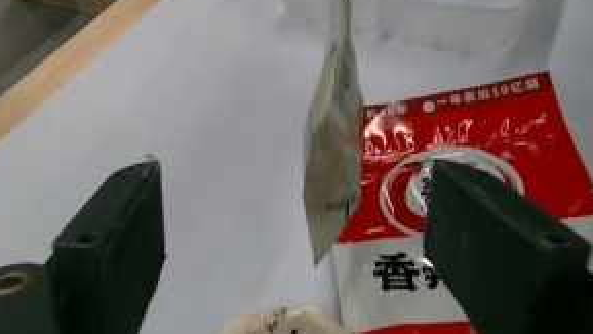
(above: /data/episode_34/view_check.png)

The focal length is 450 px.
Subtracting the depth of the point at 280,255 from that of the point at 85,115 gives 103 mm.
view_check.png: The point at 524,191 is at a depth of 295 mm.
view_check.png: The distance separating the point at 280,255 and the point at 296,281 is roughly 22 mm.
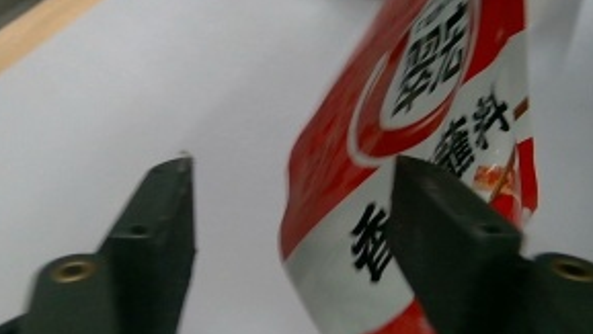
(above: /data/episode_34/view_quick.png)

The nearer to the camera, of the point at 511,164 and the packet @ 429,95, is the packet @ 429,95.
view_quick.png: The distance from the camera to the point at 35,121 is 323 mm.
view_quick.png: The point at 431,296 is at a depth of 86 mm.
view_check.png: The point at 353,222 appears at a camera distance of 300 mm.
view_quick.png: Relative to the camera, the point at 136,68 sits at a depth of 360 mm.
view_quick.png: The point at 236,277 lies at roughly 252 mm from the camera.
